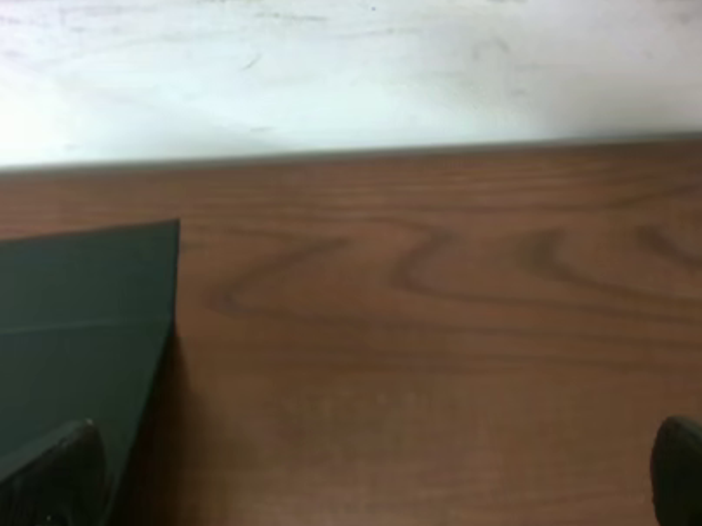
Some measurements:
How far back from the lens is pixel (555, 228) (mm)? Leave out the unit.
386
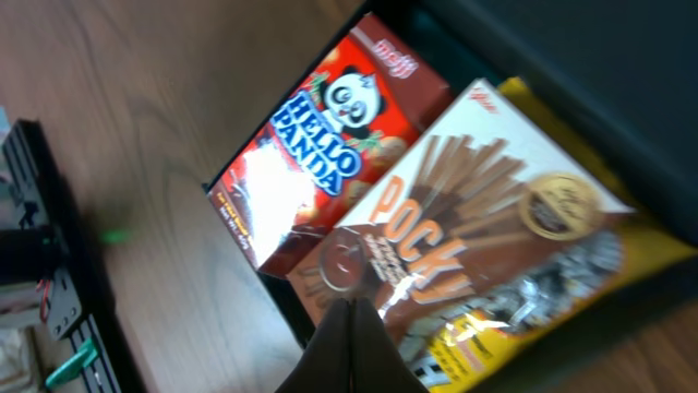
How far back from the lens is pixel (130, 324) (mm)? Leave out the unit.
383
